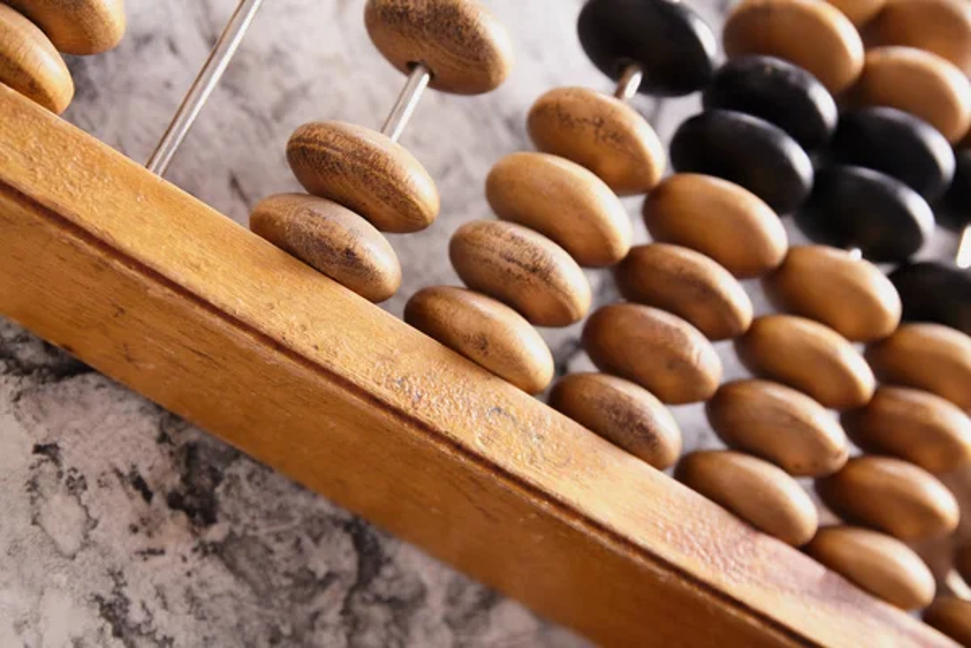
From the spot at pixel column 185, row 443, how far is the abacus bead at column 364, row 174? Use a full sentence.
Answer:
The Euclidean distance from the spot at pixel column 185, row 443 to the abacus bead at column 364, row 174 measures 2.2in.
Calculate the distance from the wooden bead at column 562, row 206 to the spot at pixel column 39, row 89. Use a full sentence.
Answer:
The segment joining the wooden bead at column 562, row 206 and the spot at pixel column 39, row 89 has a length of 2.9in.
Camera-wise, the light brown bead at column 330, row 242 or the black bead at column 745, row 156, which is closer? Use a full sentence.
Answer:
From the camera's viewpoint, the closer of the light brown bead at column 330, row 242 and the black bead at column 745, row 156 is the light brown bead.
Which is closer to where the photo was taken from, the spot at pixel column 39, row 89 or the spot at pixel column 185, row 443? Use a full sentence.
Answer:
Of the spot at pixel column 39, row 89 and the spot at pixel column 185, row 443, nearest the camera position is the spot at pixel column 39, row 89.
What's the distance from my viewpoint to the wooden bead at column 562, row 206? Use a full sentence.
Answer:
The camera sees the wooden bead at column 562, row 206 at a depth of 7.9in.
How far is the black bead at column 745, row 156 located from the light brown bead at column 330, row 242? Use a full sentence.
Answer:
Between the black bead at column 745, row 156 and the light brown bead at column 330, row 242, the distance is 2.8in.
